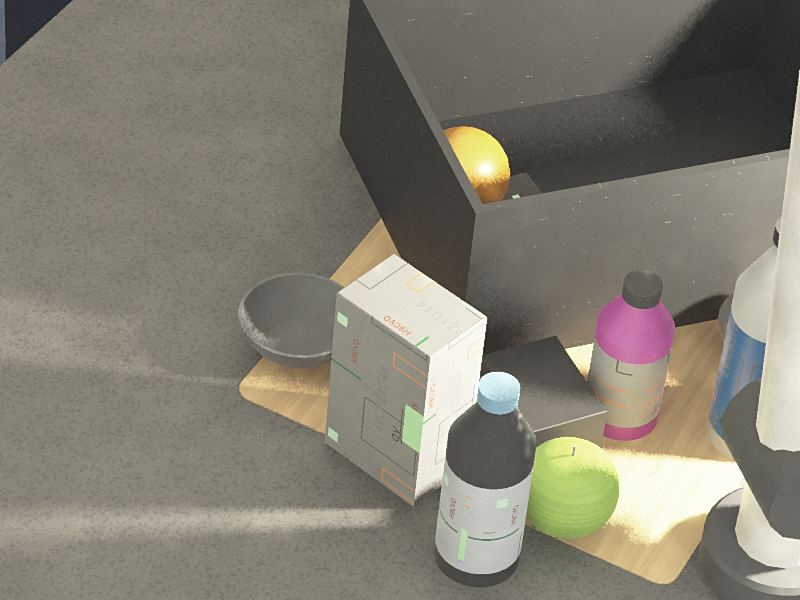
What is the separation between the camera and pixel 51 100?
2636 mm

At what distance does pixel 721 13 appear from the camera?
2.673 m

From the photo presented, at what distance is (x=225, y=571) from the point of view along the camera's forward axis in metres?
2.260

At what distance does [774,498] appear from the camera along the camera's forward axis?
2.168 m

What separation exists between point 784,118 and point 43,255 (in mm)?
675

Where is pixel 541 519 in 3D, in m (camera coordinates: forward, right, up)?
(2.273, 0.106, -0.165)

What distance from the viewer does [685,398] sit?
242.5cm

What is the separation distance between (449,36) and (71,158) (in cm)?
33.9

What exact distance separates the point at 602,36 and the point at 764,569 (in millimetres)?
589

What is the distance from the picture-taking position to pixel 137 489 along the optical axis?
2313 millimetres

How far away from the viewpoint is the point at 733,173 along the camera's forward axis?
7.807 feet

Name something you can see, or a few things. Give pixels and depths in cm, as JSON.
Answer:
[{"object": "bowl", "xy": [291, 318], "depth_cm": 245.2}, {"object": "bottle", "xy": [485, 487], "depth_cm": 219.1}]

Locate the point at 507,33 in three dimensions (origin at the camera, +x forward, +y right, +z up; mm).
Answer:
(2603, 93, 229)

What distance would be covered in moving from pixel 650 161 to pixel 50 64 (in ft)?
1.756

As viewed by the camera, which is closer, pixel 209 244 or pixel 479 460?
pixel 479 460

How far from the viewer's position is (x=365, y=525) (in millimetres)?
2303

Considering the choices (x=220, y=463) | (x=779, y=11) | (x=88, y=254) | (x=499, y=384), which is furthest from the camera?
(x=779, y=11)

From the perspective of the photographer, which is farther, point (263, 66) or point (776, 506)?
point (263, 66)
